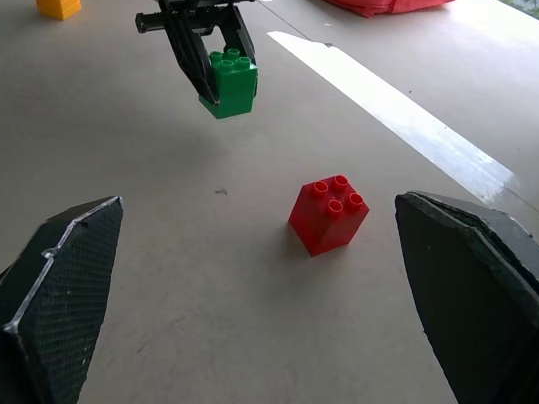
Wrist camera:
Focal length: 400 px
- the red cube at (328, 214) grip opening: 1.8 inches
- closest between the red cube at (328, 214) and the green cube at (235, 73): the red cube
